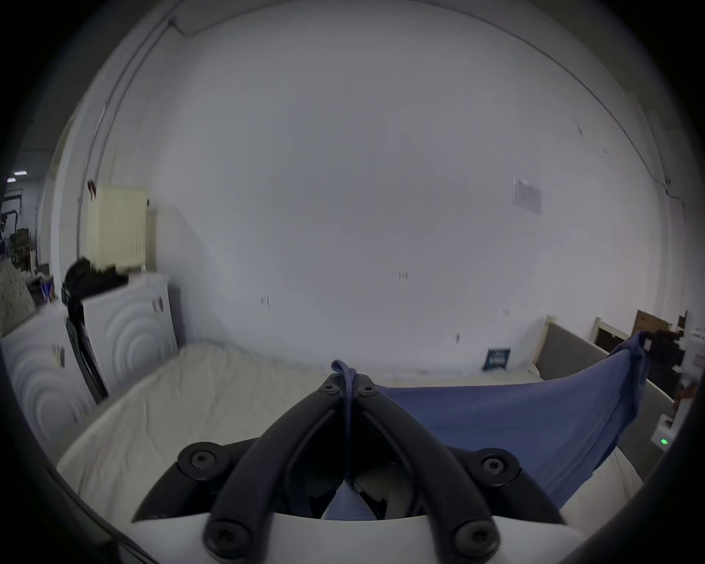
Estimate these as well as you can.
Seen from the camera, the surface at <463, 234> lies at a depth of 0.863 m.
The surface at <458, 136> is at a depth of 0.763 m.
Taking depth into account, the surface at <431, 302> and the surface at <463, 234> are 0.352 m apart.
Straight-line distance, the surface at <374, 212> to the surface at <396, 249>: 0.188 m.
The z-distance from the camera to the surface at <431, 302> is 0.930 m.
